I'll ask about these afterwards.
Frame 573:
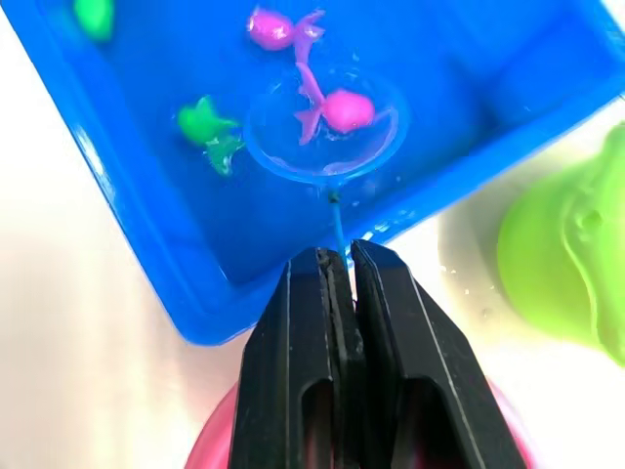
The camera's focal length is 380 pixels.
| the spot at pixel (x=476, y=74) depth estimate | 21.6 centimeters |
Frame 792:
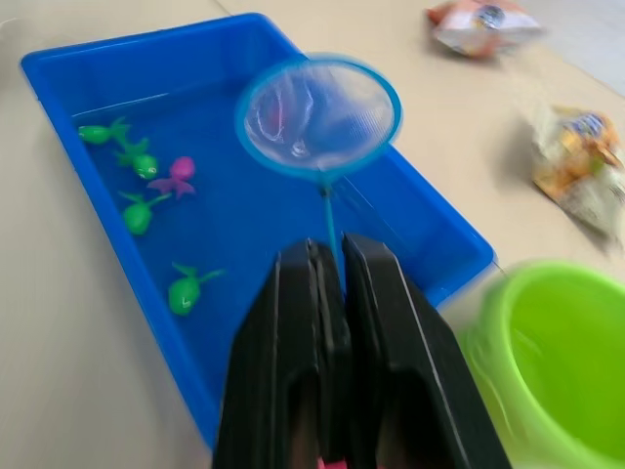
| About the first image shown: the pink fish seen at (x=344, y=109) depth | 17.5 centimeters |
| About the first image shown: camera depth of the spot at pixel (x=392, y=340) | 5.9 centimeters |
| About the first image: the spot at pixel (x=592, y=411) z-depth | 21.6 centimeters |
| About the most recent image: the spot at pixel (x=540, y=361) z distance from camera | 23.1 centimeters |
